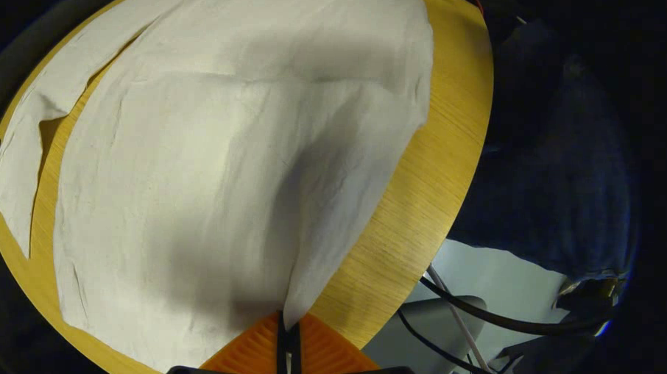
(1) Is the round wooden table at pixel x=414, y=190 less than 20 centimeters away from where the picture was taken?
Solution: yep
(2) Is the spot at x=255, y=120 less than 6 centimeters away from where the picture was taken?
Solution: nope
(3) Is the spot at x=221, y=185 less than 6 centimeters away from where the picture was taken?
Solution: nope
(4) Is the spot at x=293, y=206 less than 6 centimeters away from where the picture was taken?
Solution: nope
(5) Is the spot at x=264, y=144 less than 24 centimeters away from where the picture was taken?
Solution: yep
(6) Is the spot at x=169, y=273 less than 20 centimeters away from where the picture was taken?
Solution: yep
